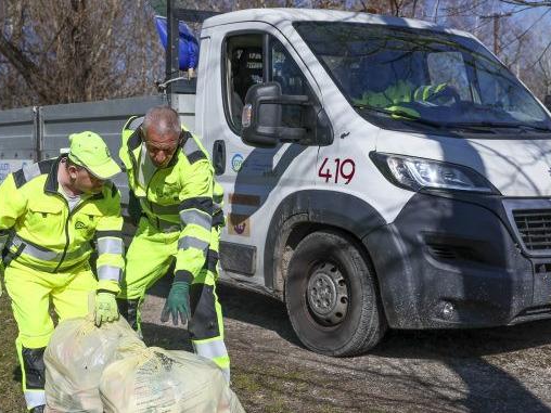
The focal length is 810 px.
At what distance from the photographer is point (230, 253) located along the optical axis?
19.7 ft

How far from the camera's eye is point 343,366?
16.8ft

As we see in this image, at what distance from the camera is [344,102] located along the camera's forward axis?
526cm

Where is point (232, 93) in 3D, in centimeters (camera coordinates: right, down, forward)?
(-33, -86, 618)

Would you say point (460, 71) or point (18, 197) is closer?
point (18, 197)

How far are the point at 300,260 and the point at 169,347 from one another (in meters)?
1.13

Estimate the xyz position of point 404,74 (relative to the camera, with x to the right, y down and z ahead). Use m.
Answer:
(0.90, -0.93, 5.66)

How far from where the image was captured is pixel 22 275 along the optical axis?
14.2 ft

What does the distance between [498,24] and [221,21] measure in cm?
376

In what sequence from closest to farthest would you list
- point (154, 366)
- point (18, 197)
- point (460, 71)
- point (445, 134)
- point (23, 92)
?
1. point (154, 366)
2. point (18, 197)
3. point (445, 134)
4. point (460, 71)
5. point (23, 92)

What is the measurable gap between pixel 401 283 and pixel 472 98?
1741mm

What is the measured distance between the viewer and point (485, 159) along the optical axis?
489 centimetres

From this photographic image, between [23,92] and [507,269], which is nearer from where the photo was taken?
[507,269]

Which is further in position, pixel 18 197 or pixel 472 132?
pixel 472 132

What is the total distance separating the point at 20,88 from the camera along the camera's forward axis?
60.5 feet

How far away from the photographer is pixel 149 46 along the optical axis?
54.7 feet

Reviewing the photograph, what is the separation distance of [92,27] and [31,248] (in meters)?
11.2

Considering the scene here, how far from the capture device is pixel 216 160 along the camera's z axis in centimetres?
610

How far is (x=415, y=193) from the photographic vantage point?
15.7 feet

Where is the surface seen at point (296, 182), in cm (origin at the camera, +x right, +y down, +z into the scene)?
(14, -16, 547)

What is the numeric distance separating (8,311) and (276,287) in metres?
2.55

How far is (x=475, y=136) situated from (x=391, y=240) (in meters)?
0.92

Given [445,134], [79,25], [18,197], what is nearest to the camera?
[18,197]
